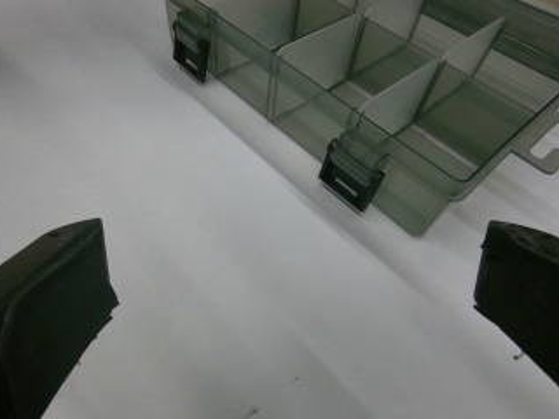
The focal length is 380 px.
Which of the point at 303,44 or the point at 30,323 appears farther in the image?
the point at 303,44

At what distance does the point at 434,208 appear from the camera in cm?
15.1

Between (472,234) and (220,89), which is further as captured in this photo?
(220,89)

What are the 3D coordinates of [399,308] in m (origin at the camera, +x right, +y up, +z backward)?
(0.047, -0.039, -0.151)

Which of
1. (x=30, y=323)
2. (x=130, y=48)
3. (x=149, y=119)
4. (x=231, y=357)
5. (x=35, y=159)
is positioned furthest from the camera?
(x=130, y=48)

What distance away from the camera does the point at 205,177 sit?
0.585 feet

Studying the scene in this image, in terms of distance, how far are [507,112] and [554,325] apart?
12.8 centimetres

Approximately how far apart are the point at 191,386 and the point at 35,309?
0.08 m

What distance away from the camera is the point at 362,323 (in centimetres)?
14.6

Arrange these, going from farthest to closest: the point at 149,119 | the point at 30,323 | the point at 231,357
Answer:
the point at 149,119, the point at 231,357, the point at 30,323

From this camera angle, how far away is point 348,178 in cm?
16.4

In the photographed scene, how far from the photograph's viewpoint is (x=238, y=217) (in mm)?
167

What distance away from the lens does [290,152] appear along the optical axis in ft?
0.64

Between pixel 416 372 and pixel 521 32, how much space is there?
19.0 centimetres

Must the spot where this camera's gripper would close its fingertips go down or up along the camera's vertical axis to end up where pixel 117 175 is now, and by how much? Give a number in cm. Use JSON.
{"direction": "up", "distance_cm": 2.2}

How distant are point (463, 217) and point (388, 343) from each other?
7.5 centimetres

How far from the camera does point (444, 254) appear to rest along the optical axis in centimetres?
16.8

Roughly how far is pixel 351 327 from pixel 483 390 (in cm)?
4.9

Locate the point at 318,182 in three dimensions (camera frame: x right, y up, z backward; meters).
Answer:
(0.019, 0.013, -0.184)

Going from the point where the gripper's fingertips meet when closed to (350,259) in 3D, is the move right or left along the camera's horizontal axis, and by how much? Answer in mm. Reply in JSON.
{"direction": "right", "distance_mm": 27}

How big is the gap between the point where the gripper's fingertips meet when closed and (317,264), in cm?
5.0

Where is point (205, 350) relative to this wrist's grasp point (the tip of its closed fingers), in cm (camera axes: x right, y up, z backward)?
(-2.9, -4.4, -2.1)

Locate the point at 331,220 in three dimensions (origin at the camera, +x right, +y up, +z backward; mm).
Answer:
(23, -5, -172)

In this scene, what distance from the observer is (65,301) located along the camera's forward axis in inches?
2.69

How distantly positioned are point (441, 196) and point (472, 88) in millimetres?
68

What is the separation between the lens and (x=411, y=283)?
15.8cm

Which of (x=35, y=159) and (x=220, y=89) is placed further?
(x=220, y=89)
